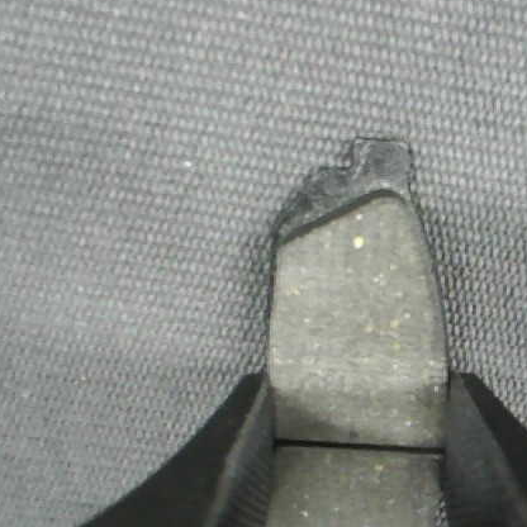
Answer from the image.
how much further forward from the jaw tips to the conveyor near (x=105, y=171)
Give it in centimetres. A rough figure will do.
2 cm
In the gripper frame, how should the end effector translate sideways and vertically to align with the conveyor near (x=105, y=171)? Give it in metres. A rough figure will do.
left by 0.05 m, up by 0.04 m
